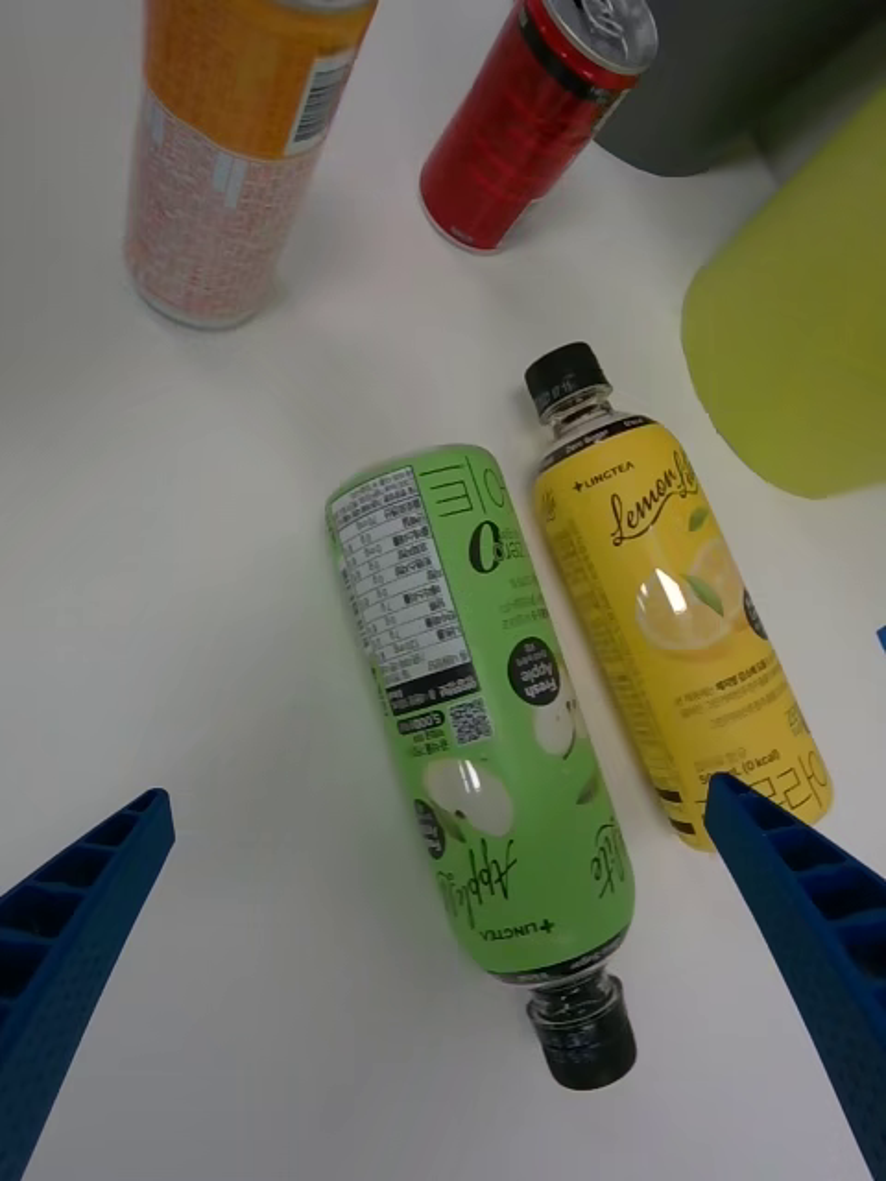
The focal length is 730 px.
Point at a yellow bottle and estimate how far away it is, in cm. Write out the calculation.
Location: (674, 628)
Edge pixels: (583, 631), (735, 564)
Size in pixels = √((735 − 583)² + (631 − 564)²) = 166 px
Actual size ≈ 6.4 cm
Depth = focal length × actual size ÷ size in pixels = 730 × 6.4 ÷ 166 = 28.1 cm
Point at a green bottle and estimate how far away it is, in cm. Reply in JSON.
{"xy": [469, 711], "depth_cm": 21.7}
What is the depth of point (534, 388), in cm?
29.9
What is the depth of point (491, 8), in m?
0.385
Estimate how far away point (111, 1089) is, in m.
0.204
